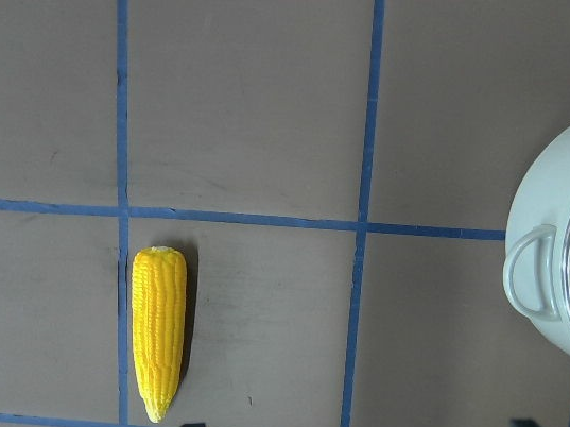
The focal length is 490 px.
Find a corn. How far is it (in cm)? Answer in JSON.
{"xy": [159, 268], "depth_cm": 45.6}
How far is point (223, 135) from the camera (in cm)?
47.6
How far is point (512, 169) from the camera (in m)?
0.470
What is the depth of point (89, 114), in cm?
47.7
